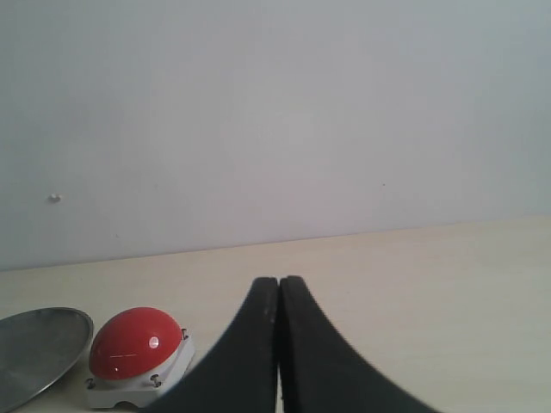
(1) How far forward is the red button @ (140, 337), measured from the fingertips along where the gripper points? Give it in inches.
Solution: 9.4
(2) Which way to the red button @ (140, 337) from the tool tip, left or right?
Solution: left
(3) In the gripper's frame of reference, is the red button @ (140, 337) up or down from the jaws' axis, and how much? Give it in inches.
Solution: down 8.0
